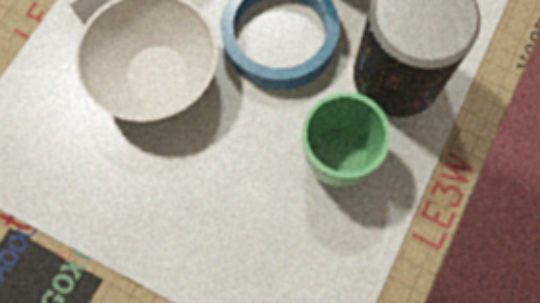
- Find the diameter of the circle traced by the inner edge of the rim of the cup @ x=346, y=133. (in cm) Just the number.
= 5.5
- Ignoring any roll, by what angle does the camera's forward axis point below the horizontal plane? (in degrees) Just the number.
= 75
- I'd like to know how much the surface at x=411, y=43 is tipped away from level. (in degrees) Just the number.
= 1
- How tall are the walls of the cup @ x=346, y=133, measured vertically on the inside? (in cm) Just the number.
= 5.7
